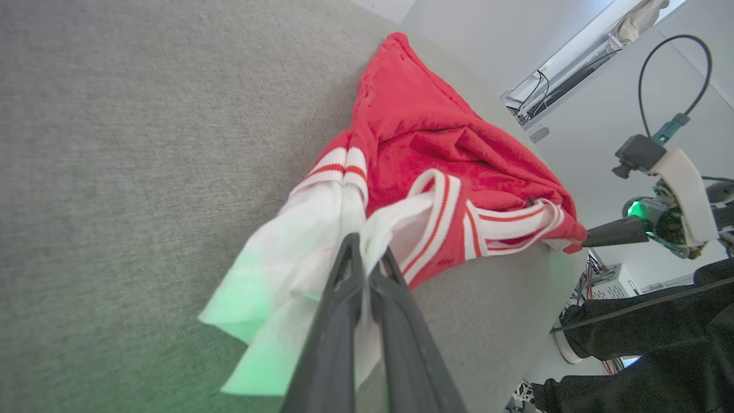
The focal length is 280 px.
Need depth of point (x=164, y=315) from the camera. Give it in cm. 10.8
What's the camera's distance to point (x=99, y=364) in cm? 9.2
Are the camera and point (x=260, y=158) separated by more than 8 centimeters? Yes.
distance camera point (x=100, y=342)
Give it in cm. 9.5
